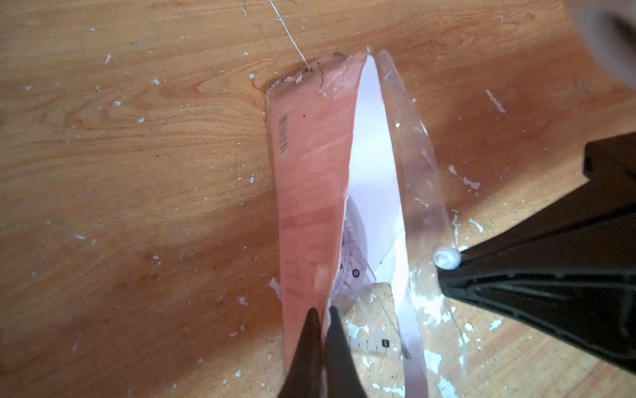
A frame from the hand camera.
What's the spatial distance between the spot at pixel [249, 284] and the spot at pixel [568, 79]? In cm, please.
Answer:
38.2 cm.
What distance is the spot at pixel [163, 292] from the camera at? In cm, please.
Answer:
13.2 cm.
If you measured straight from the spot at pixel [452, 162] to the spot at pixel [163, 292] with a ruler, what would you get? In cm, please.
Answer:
23.2 cm.
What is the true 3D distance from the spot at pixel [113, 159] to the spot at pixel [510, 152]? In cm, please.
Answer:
31.7 cm.
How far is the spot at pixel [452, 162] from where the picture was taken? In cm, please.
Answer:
19.4 cm.
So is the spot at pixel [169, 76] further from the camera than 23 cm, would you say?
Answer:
No.
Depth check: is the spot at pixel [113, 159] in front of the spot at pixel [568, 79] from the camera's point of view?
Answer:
Yes.
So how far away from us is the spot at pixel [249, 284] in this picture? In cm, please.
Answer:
14.2 cm.
